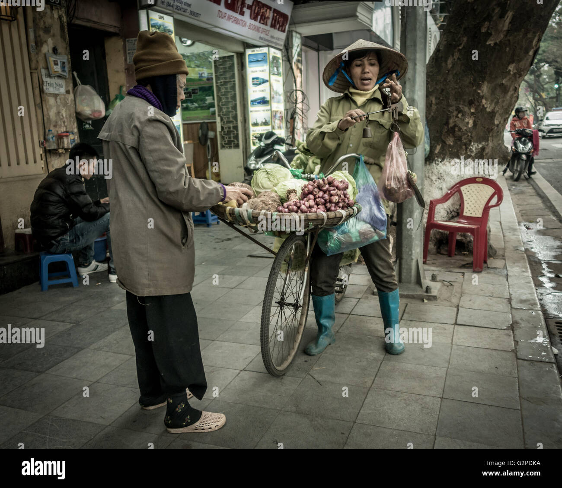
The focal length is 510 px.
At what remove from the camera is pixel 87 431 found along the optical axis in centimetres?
279

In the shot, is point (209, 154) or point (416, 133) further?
point (209, 154)

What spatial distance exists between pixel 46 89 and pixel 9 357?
137 inches

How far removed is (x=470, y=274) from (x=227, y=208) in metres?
3.43

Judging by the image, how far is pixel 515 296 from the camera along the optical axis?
4.72m

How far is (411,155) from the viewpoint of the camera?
4.70m

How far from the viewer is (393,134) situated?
355 centimetres

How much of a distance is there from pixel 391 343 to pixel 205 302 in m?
1.97

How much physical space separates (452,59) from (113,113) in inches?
194

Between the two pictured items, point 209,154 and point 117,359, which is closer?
point 117,359

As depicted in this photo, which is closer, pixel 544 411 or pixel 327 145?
pixel 544 411

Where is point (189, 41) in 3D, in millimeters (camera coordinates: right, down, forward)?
(-1853, -4114, 10352)

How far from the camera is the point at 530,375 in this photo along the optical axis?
3.26 metres

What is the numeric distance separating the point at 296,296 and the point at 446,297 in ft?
5.72

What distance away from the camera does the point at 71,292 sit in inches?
208

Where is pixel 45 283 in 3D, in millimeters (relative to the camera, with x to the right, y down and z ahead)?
(-2456, 408, 5328)

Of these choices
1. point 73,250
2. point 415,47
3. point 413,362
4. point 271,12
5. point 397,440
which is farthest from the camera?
point 271,12

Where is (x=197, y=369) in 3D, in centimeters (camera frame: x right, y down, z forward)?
(-45, 67, 274)

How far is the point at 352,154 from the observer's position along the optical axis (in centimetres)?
342

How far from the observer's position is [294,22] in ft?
38.1

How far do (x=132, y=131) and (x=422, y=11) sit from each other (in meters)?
3.25

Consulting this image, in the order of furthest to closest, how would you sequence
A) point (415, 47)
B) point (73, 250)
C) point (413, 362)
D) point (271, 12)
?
1. point (271, 12)
2. point (73, 250)
3. point (415, 47)
4. point (413, 362)

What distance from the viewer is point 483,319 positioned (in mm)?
4184
